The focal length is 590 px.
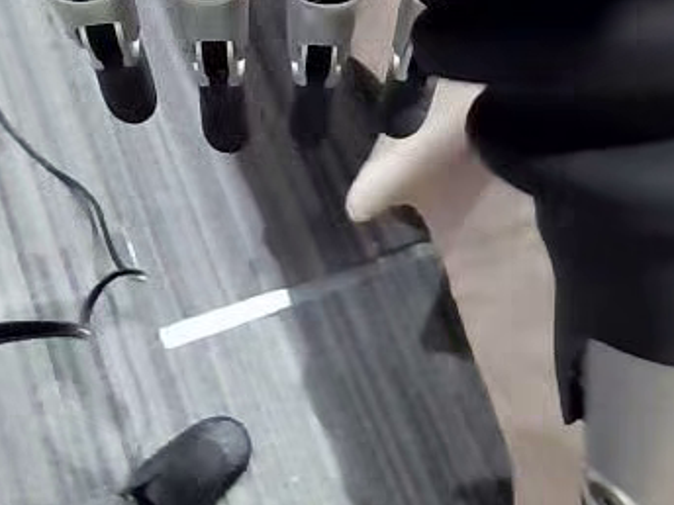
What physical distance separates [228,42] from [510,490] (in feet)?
2.00

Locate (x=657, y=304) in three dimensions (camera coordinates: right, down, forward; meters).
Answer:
(0.034, 0.005, 0.064)

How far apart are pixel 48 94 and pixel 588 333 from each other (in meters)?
0.71

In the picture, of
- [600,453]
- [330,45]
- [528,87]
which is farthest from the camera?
[330,45]

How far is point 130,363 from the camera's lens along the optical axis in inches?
23.82

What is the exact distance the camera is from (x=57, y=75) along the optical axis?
67.0cm

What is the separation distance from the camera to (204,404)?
1.997 ft

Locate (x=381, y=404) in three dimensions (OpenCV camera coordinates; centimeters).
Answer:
(4.6, 16.0, 64.2)

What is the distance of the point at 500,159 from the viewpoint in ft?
0.23

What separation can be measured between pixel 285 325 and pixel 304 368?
50mm

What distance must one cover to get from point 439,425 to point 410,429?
0.03 m

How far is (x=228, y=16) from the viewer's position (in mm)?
142

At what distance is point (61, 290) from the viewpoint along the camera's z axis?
611 mm

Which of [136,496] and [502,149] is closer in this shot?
[502,149]

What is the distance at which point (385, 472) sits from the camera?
0.62 meters

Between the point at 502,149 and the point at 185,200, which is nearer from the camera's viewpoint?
the point at 502,149

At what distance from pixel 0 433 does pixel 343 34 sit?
57.0 centimetres

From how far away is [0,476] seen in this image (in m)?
0.56

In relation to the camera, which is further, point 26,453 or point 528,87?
point 26,453

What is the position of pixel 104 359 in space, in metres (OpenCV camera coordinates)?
(-0.232, 0.106, 0.602)

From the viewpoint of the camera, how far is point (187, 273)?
64.0cm

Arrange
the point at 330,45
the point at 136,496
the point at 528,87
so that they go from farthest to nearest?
1. the point at 136,496
2. the point at 330,45
3. the point at 528,87

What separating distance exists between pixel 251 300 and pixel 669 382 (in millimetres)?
594
